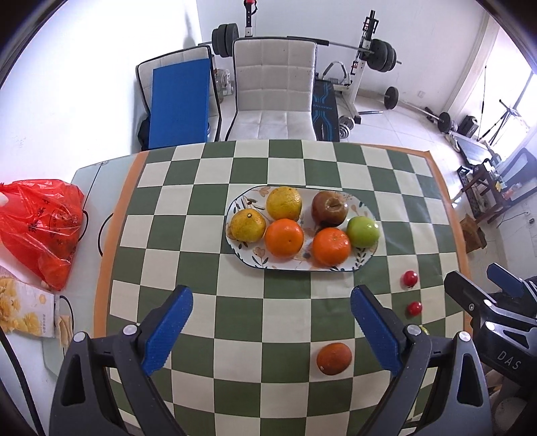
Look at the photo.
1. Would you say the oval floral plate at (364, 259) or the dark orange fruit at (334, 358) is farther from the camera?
It would be the oval floral plate.
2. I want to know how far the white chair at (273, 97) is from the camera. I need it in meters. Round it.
Around 0.90 meters.
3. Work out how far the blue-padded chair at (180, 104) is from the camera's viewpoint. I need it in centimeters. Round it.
Roughly 75 centimeters from the viewpoint.
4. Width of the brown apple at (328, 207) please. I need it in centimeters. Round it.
Somewhere near 6 centimeters.
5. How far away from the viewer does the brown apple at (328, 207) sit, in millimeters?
325 millimeters.
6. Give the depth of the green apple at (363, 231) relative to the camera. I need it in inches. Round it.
12 inches.
